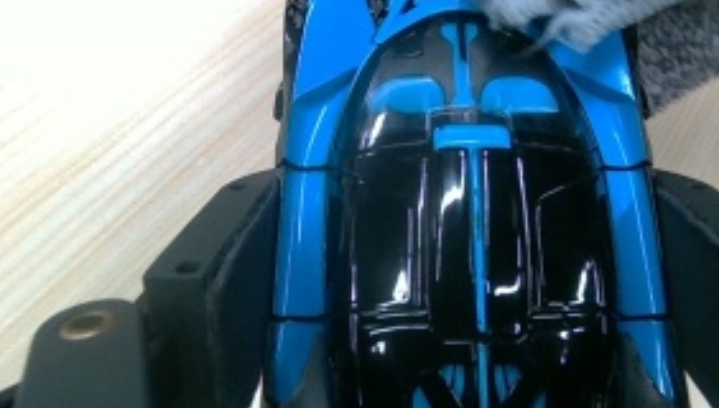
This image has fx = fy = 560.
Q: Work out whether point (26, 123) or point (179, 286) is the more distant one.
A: point (26, 123)
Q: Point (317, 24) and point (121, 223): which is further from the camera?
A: point (121, 223)
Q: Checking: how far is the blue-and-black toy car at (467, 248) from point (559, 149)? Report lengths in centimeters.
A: 2.1
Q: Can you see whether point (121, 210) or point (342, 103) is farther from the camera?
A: point (121, 210)
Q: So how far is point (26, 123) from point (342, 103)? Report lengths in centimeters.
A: 17.2
